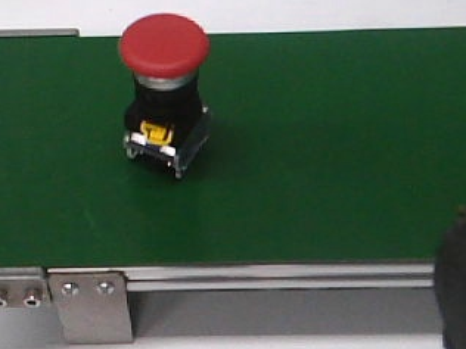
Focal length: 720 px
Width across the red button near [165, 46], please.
1.5 inches
